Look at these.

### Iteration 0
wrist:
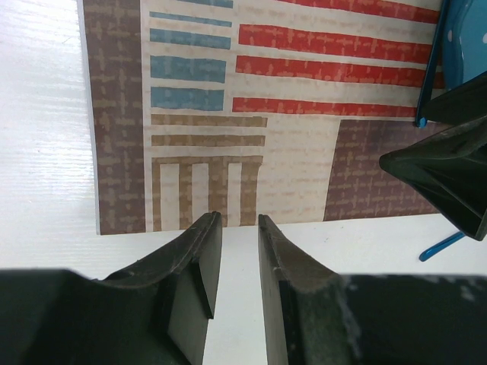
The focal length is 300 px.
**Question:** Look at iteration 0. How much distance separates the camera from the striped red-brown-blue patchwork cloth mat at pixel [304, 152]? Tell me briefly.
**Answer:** About 8.9 inches.


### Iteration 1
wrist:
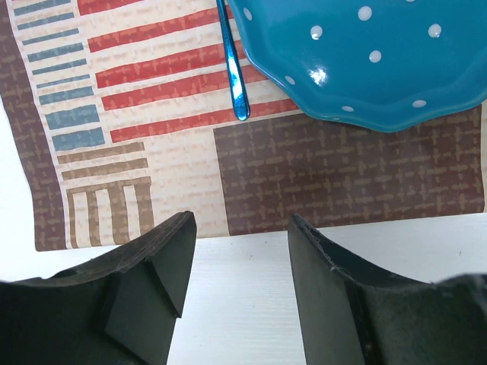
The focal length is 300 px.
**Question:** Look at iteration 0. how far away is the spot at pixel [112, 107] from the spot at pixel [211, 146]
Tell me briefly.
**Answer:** Around 2.6 inches.

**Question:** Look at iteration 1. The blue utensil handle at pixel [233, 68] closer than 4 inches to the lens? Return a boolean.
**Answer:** False

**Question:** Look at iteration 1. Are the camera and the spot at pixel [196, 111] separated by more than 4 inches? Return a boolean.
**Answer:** True

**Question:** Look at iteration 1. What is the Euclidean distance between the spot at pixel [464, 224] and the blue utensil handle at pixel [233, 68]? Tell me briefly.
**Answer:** About 7.9 inches apart.

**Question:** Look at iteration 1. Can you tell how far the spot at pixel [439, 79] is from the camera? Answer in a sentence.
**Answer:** It's 7.4 inches away.

